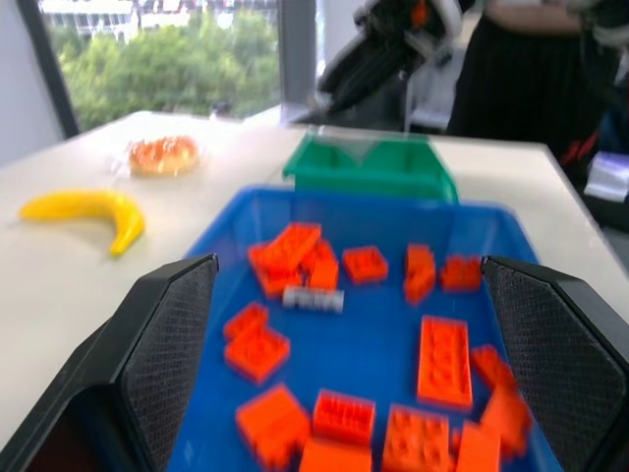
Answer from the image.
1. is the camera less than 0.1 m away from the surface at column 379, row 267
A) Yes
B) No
B
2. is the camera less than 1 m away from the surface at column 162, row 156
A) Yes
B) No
A
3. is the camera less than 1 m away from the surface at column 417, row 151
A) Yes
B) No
A
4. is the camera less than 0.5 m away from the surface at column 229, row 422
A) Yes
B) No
A
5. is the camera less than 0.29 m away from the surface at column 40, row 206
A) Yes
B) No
B
